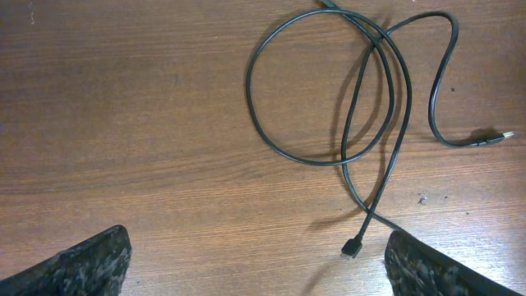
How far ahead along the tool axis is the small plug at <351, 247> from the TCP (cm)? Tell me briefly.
The gripper's remaining advance to be level with the small plug at <351, 247> is 16.2 cm.

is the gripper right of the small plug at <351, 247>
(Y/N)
N

